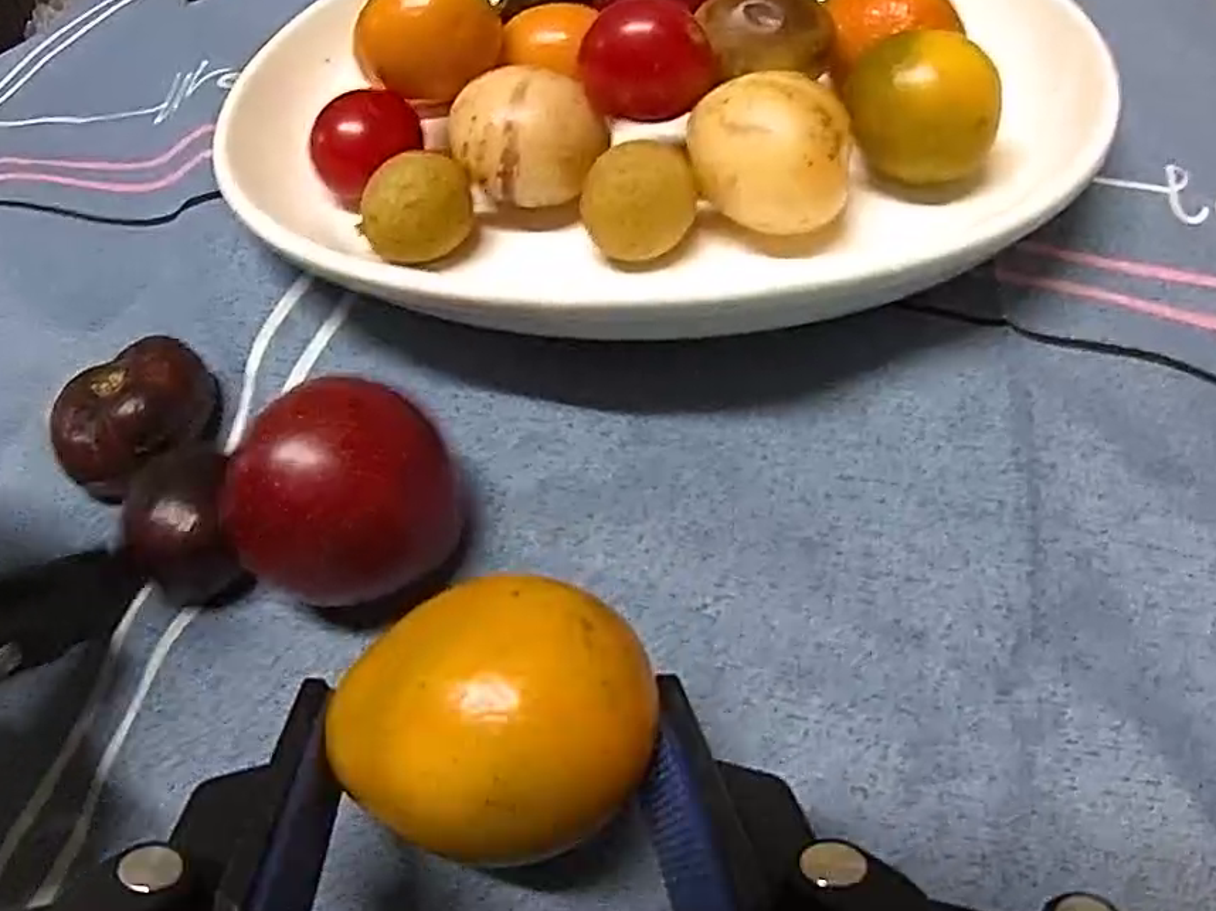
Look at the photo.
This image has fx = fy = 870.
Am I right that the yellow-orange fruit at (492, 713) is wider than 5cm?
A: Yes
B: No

B

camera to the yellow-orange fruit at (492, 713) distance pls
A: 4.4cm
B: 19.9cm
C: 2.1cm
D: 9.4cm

D

